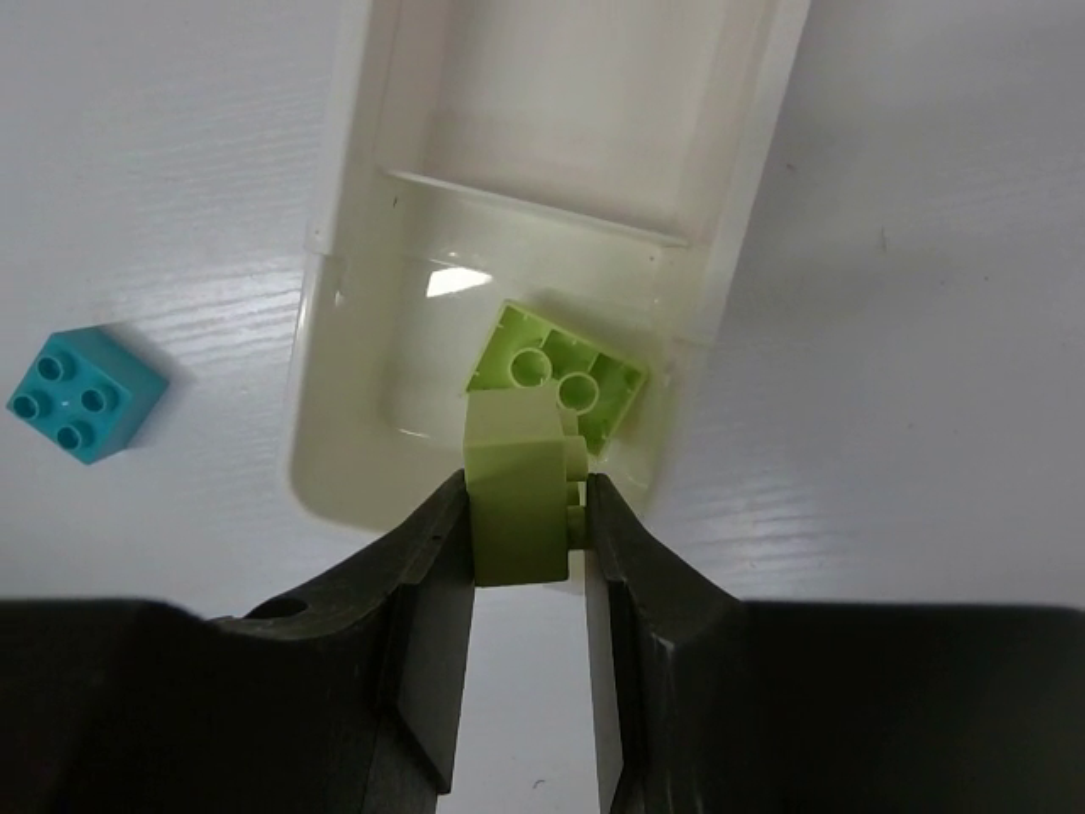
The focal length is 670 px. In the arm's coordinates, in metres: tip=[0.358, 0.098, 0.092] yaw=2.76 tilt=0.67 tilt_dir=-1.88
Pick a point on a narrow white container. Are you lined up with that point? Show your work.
Narrow white container: at (555, 156)
Going straight down, the gripper lands at: (531, 487)
Error right in the picture: about 0.000 m
Error up in the picture: about 0.082 m
Picture right, in the arm's axes = (cos(yaw), sin(yaw)) = (cos(2.76), sin(2.76)) = (-0.928, 0.372)
Picture up, in the arm's axes = (-sin(yaw), cos(yaw)) = (-0.372, -0.928)
Move = error right * picture right + error up * picture up = 0.000 * (-0.928, 0.372) + 0.082 * (-0.372, -0.928) = (-0.031, -0.076) m
New position = tip + move = (0.358, 0.098) + (-0.031, -0.076) = (0.327, 0.022) m
Length of the move = sqrt((-0.031)^2 + (-0.076)^2) = 0.082 m
Lined up (within 0.02 m)? 0.082 >= 0.02, so no
